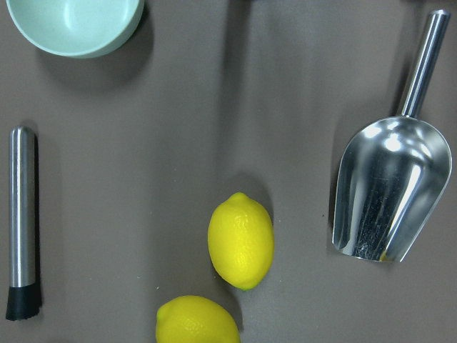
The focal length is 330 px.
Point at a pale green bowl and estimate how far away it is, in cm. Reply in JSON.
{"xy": [78, 28], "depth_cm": 36.0}
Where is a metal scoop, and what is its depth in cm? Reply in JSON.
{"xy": [395, 164], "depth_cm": 31.0}
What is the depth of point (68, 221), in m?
0.37
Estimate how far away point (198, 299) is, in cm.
32.8
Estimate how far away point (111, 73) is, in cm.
36.5
